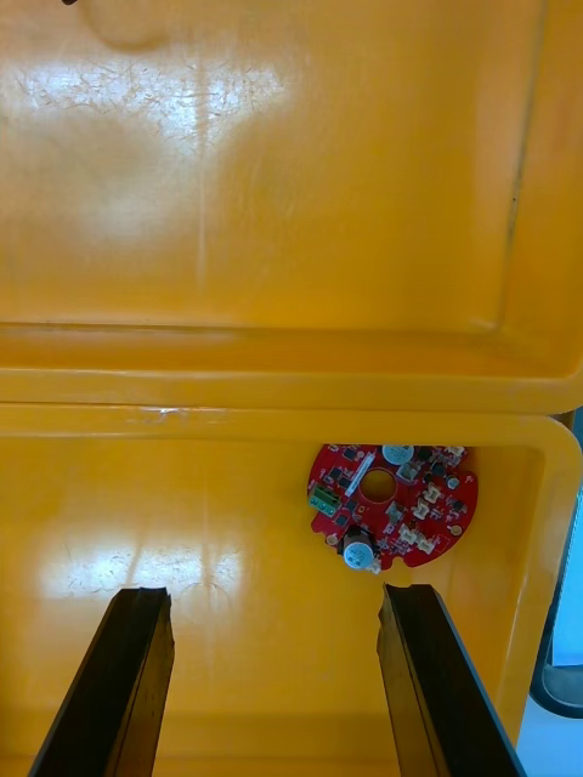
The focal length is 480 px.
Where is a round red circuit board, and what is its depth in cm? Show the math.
Position in the image: (431, 500)
Endpoints: (312, 505), (473, 510)
Span in the image = √((473 − 312)² + (510 − 505)²) = 161 px
True span ≈ 8.9 cm
Depth = focal length × true span / span in the image = 480 × 8.9 / 161 = 26.5 cm
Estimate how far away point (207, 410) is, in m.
0.190
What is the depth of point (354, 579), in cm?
28.9
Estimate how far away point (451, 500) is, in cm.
25.9
